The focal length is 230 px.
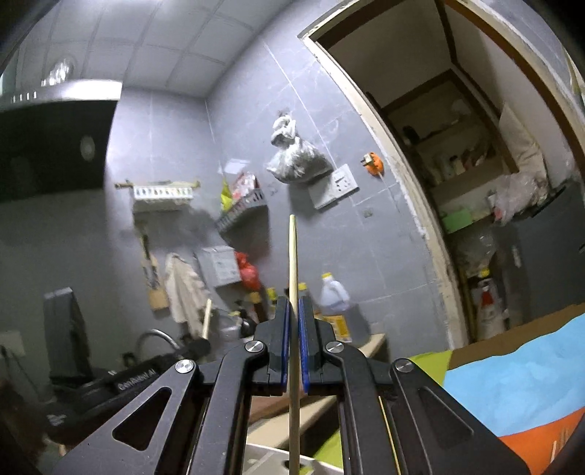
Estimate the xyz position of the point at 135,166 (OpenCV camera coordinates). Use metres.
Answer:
(-0.688, -0.347, 0.784)

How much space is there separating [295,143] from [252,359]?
73.6 cm

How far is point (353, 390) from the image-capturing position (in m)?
0.054

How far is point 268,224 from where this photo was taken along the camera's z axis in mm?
928

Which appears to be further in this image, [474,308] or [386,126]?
[474,308]

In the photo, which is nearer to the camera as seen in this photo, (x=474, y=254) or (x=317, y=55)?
(x=317, y=55)

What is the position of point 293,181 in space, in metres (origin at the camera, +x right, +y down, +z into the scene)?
(0.009, -0.209, 0.728)

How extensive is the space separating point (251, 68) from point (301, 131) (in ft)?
1.922

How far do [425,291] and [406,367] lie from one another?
2.004ft

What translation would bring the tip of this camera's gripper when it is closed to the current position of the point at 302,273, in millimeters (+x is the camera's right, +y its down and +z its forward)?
(44, 74, 711)

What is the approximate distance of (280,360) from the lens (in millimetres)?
73

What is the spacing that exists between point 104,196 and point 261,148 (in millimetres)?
705

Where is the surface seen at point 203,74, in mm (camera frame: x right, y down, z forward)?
(-538, -1046, 1015)

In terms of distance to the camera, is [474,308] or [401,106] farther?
[401,106]

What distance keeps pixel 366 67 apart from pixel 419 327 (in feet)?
6.161

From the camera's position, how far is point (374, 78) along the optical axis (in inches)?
57.98

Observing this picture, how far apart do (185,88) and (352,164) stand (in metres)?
1.204

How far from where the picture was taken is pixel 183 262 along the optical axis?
806 mm

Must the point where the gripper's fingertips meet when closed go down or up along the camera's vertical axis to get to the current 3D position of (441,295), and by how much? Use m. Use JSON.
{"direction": "down", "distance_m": 0.109}

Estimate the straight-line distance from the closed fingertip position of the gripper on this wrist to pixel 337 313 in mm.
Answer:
559

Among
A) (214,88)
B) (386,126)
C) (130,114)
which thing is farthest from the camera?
(214,88)

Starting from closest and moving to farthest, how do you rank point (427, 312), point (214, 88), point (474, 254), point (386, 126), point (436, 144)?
point (427, 312) → point (386, 126) → point (214, 88) → point (474, 254) → point (436, 144)

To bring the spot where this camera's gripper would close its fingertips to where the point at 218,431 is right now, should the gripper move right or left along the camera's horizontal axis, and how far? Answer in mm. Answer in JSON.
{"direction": "left", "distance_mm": 19}

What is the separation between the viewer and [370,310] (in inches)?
26.38

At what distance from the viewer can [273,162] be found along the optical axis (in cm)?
74.5

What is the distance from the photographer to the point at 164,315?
2.273 feet

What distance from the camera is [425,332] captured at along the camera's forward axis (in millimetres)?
554
